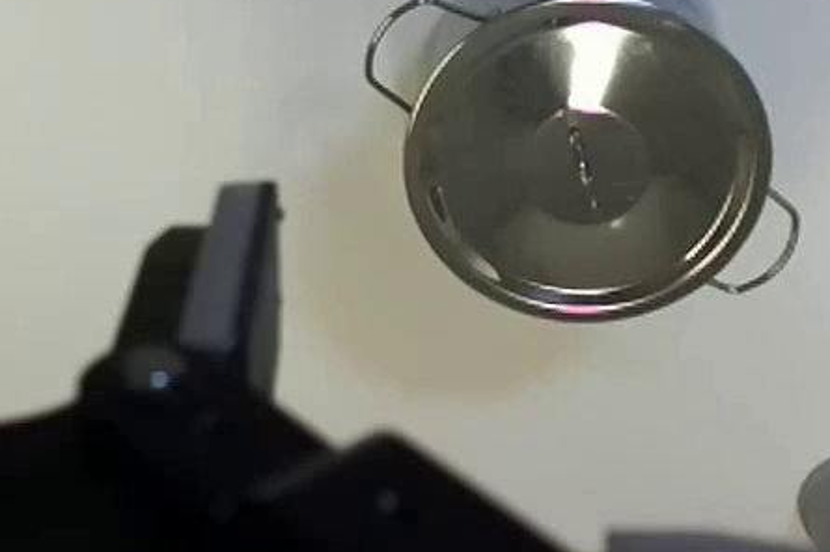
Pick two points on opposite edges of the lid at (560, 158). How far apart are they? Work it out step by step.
Physical size: about 9.6 cm
Opposite edges: (405, 158), (769, 158)
Apparent size = 769 - 405 = 364 px
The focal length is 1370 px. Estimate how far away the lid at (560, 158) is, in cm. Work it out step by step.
Distance = focal length * physical size / apparent size = 1370 * 9.6 / 364 = 36.1 cm
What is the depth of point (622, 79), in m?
0.356
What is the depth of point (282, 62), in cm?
44.5
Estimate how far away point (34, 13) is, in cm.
44.9
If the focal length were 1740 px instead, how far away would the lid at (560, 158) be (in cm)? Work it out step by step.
Distance = focal length * physical size / apparent size = 1740 * 9.6 / 364 = 45.9 cm
